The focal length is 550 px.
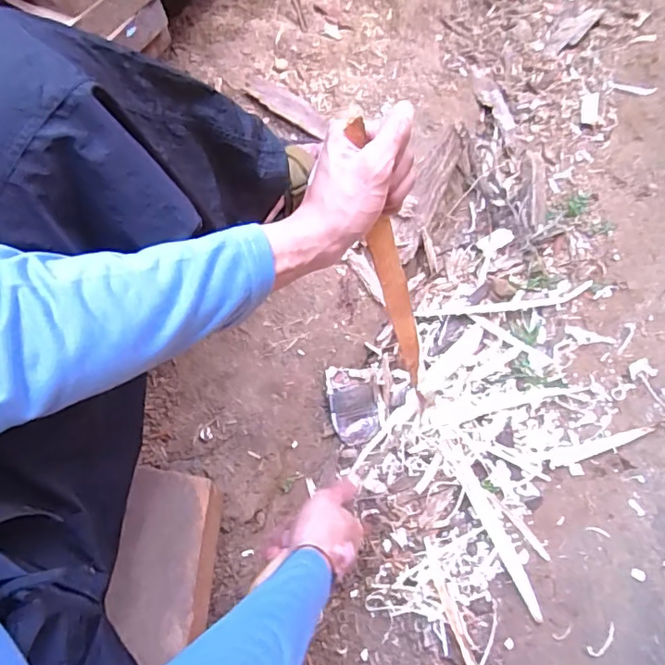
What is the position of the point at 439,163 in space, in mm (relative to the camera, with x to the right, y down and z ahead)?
(161, -254, 823)

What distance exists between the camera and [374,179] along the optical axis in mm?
379

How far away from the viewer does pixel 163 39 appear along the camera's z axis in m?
0.615

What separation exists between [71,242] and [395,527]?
54.4cm

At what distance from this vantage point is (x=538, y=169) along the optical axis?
940 mm

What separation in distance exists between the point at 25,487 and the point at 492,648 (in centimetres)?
54.8

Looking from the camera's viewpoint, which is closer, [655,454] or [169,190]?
[169,190]

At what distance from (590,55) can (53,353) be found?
112.2 centimetres

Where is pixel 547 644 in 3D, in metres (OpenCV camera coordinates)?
(0.247, 0.358, 0.629)

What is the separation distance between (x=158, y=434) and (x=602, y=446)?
0.566 m

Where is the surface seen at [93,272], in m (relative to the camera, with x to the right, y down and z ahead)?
(-0.145, -0.036, 0.333)

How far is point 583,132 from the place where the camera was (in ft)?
3.212

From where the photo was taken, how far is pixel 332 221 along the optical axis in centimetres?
39.1

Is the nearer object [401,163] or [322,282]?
[401,163]

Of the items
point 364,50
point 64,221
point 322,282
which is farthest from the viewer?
point 364,50

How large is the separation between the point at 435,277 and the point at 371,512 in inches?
14.15

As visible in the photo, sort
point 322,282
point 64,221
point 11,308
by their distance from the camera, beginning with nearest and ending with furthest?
point 11,308 → point 64,221 → point 322,282

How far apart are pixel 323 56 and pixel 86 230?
721 millimetres

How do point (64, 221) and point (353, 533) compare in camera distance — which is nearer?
point (64, 221)

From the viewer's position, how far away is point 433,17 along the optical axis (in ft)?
3.439

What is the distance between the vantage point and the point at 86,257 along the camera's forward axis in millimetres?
346

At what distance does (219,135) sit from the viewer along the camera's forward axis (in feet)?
1.716

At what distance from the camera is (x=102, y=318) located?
331 mm
